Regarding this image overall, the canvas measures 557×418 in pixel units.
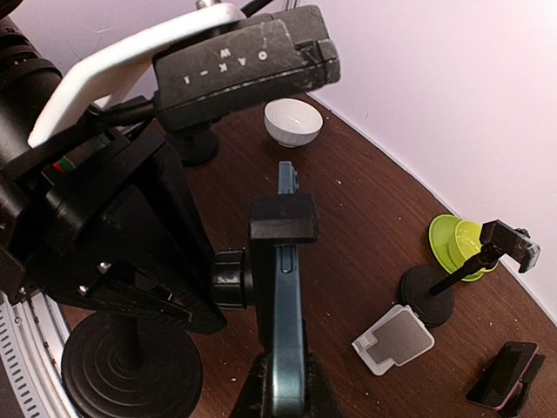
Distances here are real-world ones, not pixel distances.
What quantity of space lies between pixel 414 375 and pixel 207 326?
1.266 ft

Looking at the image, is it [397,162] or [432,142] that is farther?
[397,162]

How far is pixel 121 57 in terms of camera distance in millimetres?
62

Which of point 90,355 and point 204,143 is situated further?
point 204,143

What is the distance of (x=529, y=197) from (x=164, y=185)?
2.111ft

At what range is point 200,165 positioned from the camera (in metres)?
0.532

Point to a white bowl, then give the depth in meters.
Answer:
(292, 121), 0.606 meters

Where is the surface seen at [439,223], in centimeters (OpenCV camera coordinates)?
(31.7, 3.3, 53.8)

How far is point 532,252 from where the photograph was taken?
0.216 metres

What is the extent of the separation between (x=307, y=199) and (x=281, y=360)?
63 mm

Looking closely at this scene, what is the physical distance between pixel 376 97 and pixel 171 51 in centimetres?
66.4

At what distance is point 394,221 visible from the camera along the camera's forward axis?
0.536m

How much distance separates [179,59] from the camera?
0.065 meters

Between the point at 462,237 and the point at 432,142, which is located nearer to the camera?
the point at 462,237

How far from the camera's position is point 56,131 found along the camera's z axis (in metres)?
0.068

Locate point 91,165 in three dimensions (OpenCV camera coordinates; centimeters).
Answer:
(-5.8, -1.3, 7.7)

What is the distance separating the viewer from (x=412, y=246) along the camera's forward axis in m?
0.508

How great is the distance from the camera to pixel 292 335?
0.069 m
